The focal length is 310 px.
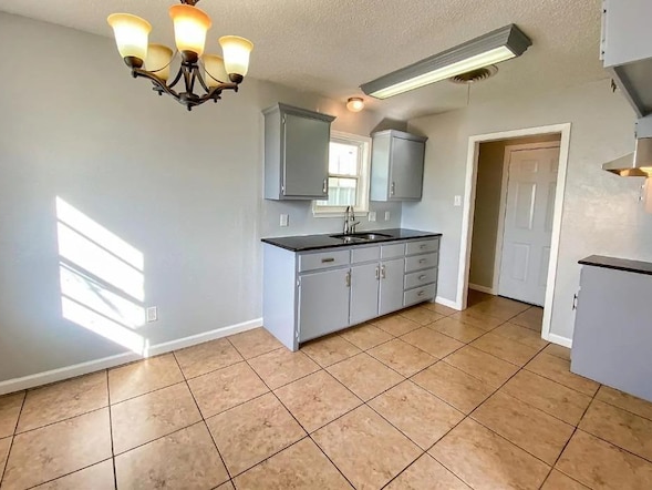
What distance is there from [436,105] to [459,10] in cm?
189

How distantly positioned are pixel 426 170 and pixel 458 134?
562mm

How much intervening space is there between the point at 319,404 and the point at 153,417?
1023mm

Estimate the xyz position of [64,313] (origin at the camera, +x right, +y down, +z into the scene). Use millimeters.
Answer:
(-1857, 482, 2190)

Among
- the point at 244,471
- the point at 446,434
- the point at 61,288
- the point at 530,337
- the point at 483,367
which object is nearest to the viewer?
the point at 244,471

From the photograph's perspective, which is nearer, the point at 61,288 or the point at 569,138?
the point at 61,288

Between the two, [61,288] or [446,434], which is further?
[61,288]

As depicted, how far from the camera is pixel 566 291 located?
2.98 meters

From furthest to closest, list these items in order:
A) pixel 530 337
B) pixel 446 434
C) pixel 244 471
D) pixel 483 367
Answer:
pixel 530 337 → pixel 483 367 → pixel 446 434 → pixel 244 471

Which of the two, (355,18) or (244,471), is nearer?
(244,471)

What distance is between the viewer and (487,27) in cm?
192

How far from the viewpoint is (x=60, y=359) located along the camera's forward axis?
221 cm

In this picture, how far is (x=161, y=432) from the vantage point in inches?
69.6

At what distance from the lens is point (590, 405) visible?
83.8 inches

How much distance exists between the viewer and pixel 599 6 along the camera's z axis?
168 cm

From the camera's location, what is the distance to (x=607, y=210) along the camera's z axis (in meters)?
2.70

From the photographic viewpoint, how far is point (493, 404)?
2.10 m

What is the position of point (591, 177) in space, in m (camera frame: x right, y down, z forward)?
(2.33, -0.59, 2.76)

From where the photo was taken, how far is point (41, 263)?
82.0 inches

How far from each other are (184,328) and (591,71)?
3.99m

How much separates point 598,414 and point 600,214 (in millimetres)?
1650

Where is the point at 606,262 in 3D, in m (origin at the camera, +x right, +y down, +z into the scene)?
(2.20, 0.13, 2.47)

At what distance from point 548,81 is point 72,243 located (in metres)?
4.04
